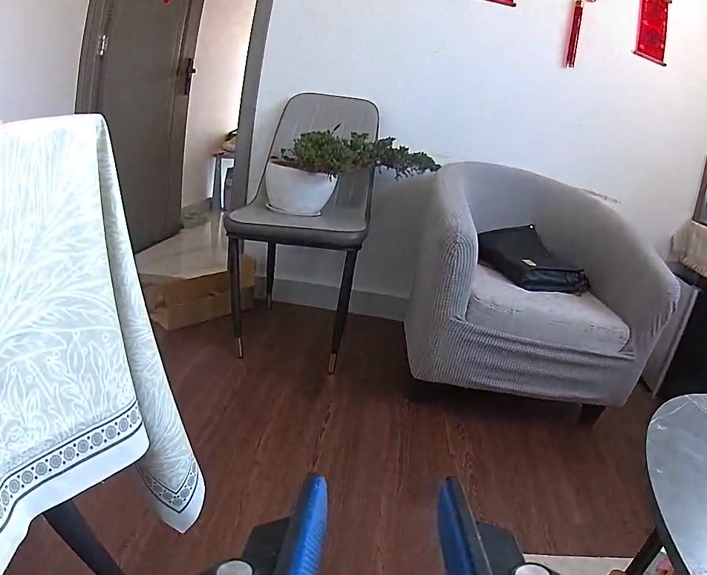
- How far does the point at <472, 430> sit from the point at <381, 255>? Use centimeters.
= 76.5
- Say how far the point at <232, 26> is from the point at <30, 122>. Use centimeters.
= 294.7
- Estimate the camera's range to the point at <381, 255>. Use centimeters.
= 169.5
